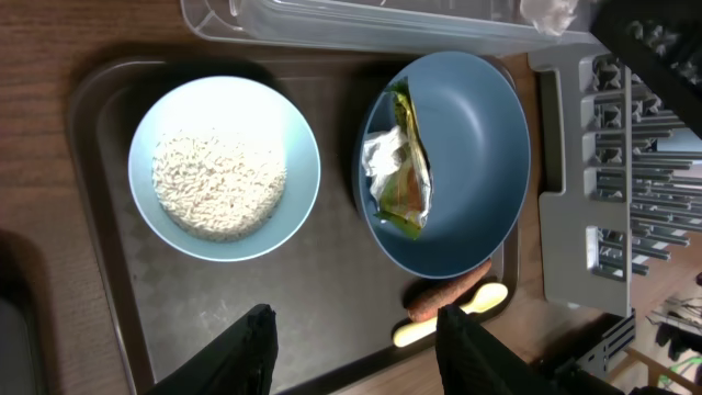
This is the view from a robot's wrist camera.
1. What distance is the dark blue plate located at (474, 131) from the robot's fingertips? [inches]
12.7 in
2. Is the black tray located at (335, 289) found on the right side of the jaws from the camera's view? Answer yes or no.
no
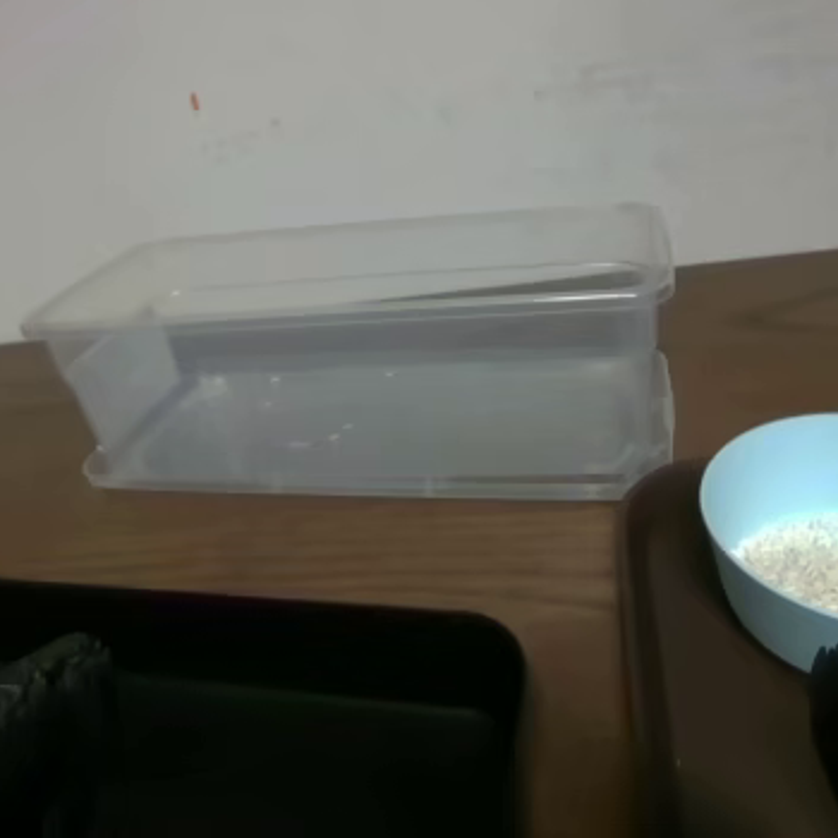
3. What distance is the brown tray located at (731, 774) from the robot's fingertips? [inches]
7.7 in
